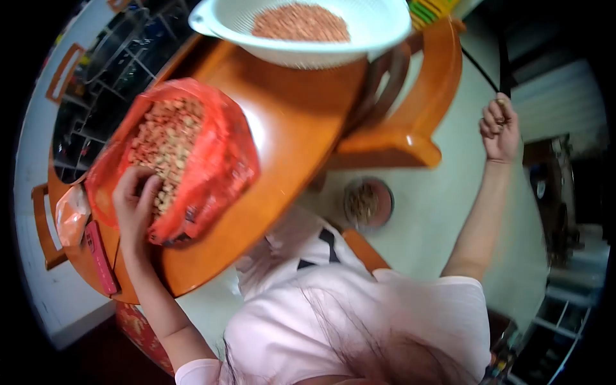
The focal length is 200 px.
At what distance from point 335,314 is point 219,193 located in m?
0.21

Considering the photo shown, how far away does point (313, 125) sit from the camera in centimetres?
27.0

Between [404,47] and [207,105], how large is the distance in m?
0.45

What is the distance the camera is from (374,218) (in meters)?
0.89

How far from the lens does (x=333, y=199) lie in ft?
4.09

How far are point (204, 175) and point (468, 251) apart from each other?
1.393ft

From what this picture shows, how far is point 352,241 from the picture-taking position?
0.61 m

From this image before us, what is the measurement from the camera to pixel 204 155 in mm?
207

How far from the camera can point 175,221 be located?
8.33 inches

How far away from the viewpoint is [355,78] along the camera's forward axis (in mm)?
270

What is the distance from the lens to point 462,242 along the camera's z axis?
0.918ft

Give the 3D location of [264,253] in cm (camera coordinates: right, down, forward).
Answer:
(-14.5, 16.8, 54.3)

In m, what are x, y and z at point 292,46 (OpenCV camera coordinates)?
(-0.026, -0.177, 0.183)

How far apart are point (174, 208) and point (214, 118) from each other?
0.12m

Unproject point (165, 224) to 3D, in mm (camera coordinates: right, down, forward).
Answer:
(-202, 39, 209)

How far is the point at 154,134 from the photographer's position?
22.5cm
